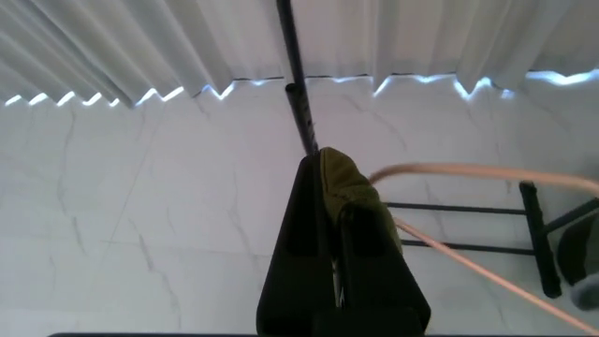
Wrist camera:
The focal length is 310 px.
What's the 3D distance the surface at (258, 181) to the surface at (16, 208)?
Approximately 47.2 in.
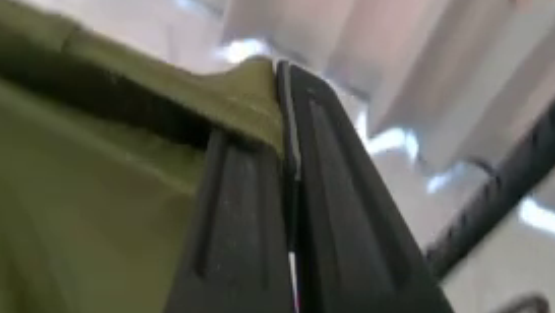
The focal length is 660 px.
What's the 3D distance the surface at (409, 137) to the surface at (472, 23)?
Approximately 12.8 in.
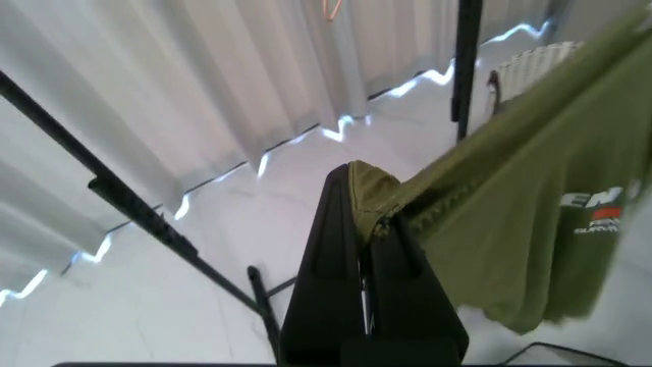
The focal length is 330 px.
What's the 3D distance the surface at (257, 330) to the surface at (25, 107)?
Approximately 34.2 in.
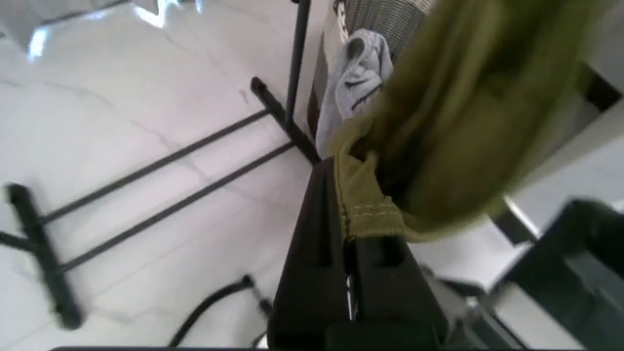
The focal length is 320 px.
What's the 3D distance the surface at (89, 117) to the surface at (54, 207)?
Approximately 11.0 in.
